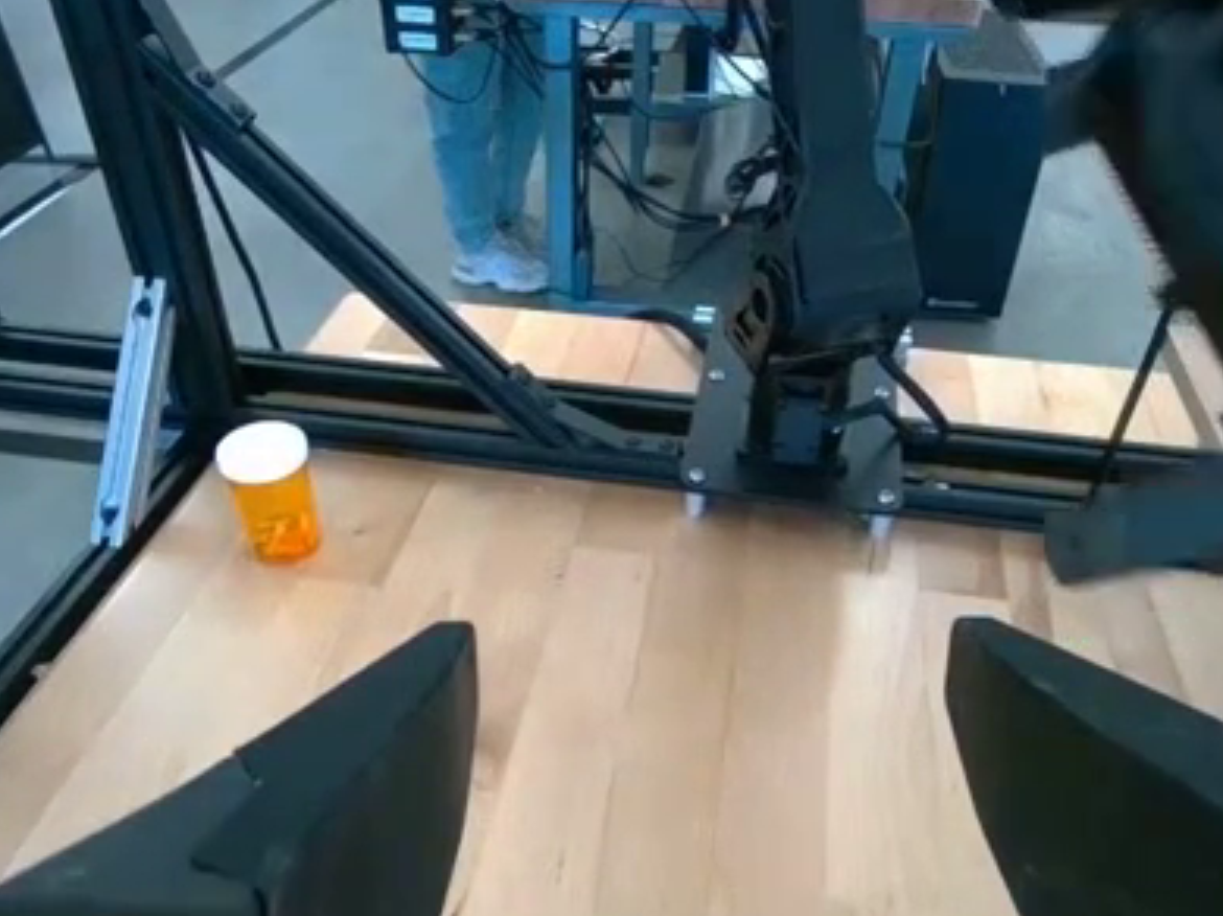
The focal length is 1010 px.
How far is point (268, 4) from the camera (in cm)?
395.1
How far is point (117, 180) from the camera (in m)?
0.53
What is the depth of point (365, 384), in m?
0.65
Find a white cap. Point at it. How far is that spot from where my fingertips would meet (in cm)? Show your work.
Where the fingertips would meet: at (733, 661), depth ≈ 10.9 cm
White cap: at (261, 453), depth ≈ 52.4 cm
Ahead = object depth - fingertip depth = 52.4 - 10.9 = 41.5 cm
Right of the fingertips ≈ -20.5 cm
Down from the fingertips ≈ -3.7 cm
Total distance = √(ahead² + right² + down²) = √(41.5² + (-20.5)² + (-3.7)²) = 46.4 cm
